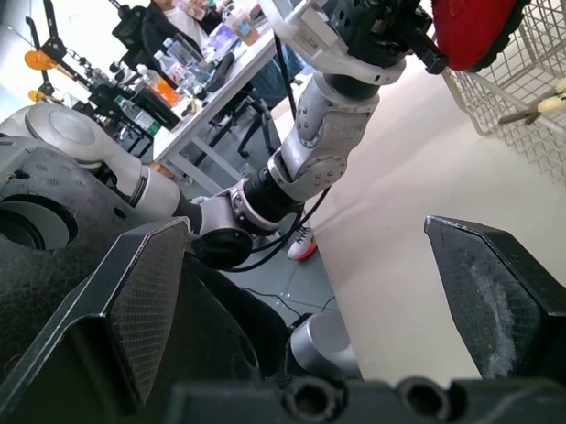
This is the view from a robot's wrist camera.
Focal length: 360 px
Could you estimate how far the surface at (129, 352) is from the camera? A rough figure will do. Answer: Its depth is about 7cm.
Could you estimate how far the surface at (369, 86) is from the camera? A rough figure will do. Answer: Its depth is about 27cm.
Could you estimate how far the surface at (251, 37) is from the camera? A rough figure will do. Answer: Its depth is about 150cm.
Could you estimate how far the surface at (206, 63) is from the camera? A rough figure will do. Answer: Its depth is about 149cm.
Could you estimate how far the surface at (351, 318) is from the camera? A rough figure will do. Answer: Its depth is about 32cm.
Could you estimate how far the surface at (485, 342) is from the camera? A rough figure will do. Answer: Its depth is about 7cm.
